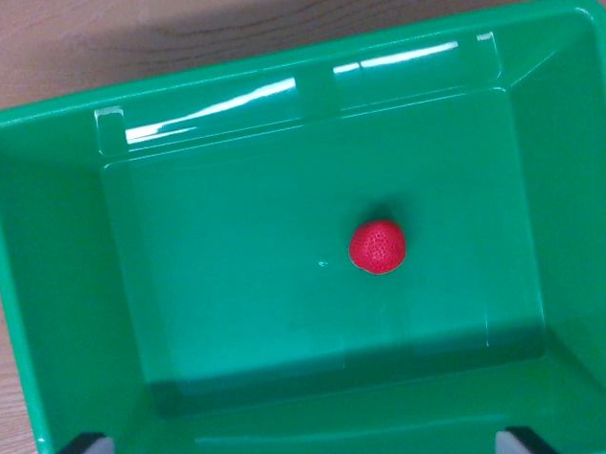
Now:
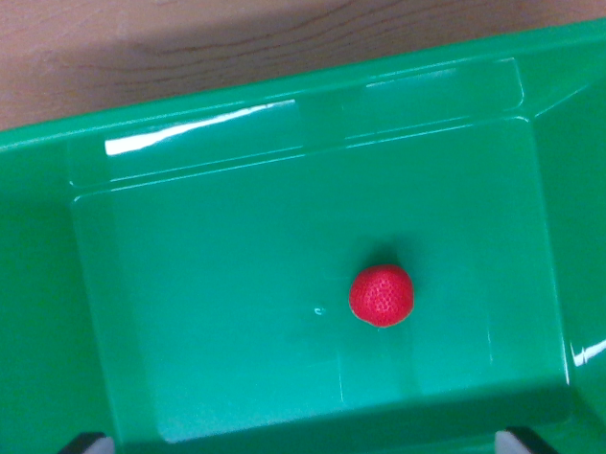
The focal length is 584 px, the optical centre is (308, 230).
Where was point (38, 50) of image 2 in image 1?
[69, 34]
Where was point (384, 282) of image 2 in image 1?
[380, 233]
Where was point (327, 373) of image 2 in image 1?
[330, 318]
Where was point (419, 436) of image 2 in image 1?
[412, 372]
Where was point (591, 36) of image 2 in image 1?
[548, 10]
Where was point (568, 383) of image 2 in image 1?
[544, 324]
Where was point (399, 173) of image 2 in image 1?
[392, 139]
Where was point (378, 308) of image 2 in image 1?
[374, 257]
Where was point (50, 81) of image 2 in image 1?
[80, 62]
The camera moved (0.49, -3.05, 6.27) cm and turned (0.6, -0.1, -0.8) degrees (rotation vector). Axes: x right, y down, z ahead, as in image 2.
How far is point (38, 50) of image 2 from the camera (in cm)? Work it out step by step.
In image 1: (69, 34)
Lens distortion: small
Without the rotation = (69, 34) rotated by (-0.6, 0.1, 0.8) degrees = (74, 38)
Disparity in x = 74 - 38 = 36 px
Pixels from centre = 74 - 308 = -234 px
Depth = (focal length · move right - pixels from centre · move ahead) / disparity = (584 · 0.49 - (-234) · 6.27) / 36 = (286.16 - (-1467.18)) / 36 = 1753.34 / 36 = 48.7 cm
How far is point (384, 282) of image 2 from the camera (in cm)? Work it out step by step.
In image 1: (380, 233)
Lens distortion: small
Without the rotation = (380, 233) rotated by (-0.6, 0.1, 0.8) degrees = (381, 240)
Disparity in y = 240 - 282 = -42 px
Pixels from centre = 240 - 230 = 10 px
Depth = (focal length · move down - pixels from centre · move ahead) / disparity = (584 · (-3.05) - 10 · 6.27) / (-42) = (-1781.2 - 62.7) / (-42) = -1843.9 / (-42) = 43.9 cm
